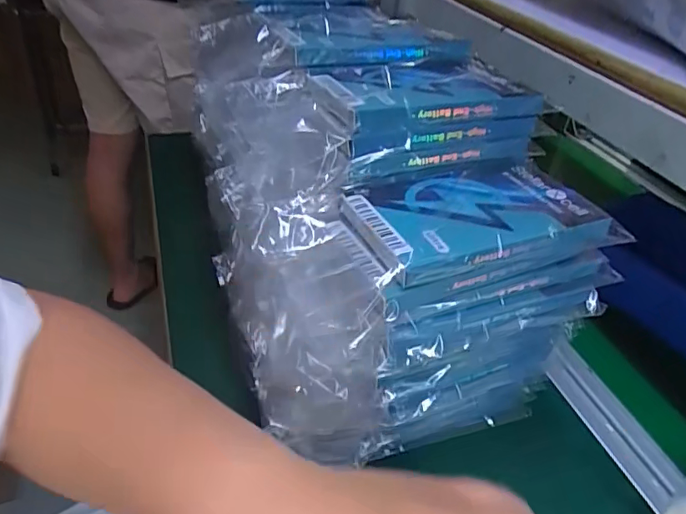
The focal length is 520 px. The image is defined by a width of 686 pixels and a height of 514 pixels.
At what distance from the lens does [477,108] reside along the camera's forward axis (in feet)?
1.02

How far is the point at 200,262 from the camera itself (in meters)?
1.07

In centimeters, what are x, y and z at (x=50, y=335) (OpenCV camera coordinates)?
(-15.1, 4.0, 27.1)

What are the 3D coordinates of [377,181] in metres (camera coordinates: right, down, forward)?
(0.020, -0.044, 0.305)

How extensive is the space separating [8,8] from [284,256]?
2.25 metres

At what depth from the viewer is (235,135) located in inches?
13.71

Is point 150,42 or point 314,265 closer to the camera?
point 314,265

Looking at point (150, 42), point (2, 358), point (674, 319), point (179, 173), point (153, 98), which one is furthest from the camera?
point (153, 98)

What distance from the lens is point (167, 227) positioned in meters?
1.02

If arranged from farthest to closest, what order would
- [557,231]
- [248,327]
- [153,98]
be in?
1. [153,98]
2. [248,327]
3. [557,231]

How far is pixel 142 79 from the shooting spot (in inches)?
42.90

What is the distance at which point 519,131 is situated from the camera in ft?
1.08

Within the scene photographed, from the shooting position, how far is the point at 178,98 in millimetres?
1040

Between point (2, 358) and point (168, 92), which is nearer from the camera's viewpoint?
point (2, 358)

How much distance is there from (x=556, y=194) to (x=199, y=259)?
86.5cm

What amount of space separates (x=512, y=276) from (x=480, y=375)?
0.293 feet

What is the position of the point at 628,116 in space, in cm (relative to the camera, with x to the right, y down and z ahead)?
(18.9, -9.3, 34.6)

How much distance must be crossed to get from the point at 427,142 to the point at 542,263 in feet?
0.31

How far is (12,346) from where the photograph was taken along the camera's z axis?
0.832 feet

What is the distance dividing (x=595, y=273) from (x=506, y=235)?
0.268ft

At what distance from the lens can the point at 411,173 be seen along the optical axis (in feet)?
1.02

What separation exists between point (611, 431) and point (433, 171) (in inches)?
9.54
